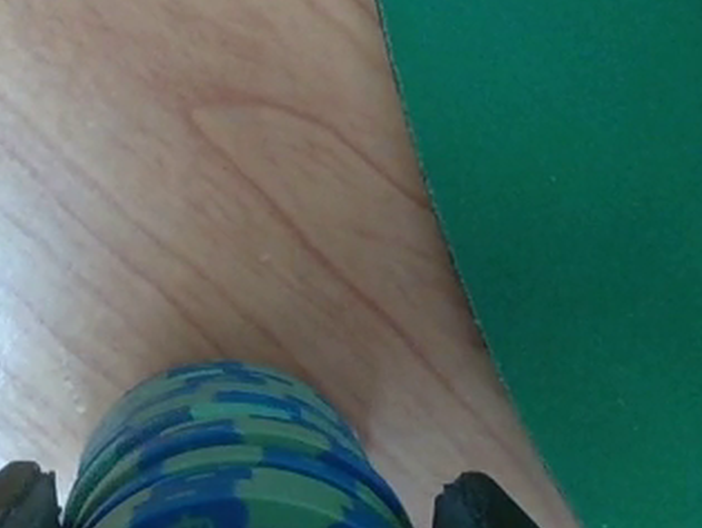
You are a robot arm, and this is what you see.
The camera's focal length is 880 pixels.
* **distance from camera to the spot at pixel (605, 299):** 0.124 metres
* **the spot at pixel (660, 526) camera depth:** 0.133 metres
* **the spot at pixel (415, 154) camera range:** 0.117 metres
* **sensor-to-spot at pixel (210, 292) distance:** 0.119 metres
* **the spot at pixel (188, 384) camera range:** 0.109 metres
